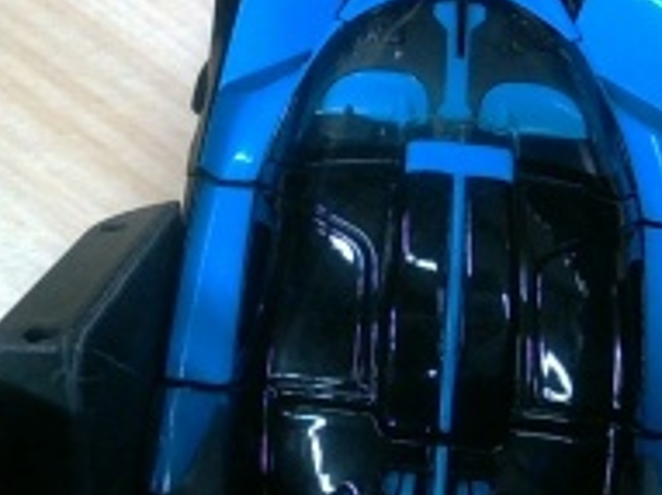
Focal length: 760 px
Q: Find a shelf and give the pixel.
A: I can't tell, because I don't see any shelf.
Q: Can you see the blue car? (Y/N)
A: Y
